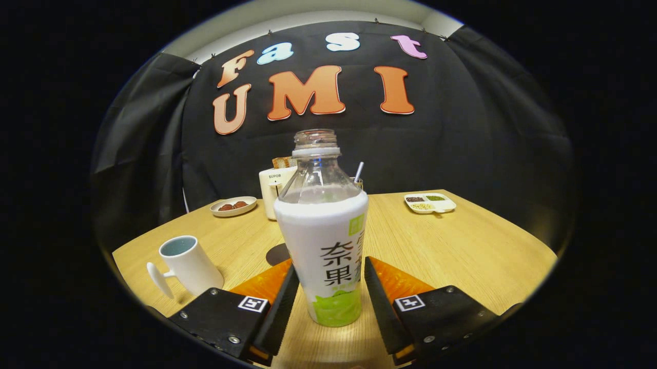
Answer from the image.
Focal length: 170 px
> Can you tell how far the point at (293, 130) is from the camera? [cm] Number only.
64.9
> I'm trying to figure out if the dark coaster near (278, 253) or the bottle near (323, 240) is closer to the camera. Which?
bottle
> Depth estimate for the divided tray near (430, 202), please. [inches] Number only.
17.2
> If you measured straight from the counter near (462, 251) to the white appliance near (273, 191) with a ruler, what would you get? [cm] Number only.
47.9
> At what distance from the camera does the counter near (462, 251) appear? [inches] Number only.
9.1
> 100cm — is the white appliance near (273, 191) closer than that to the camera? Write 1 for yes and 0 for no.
1
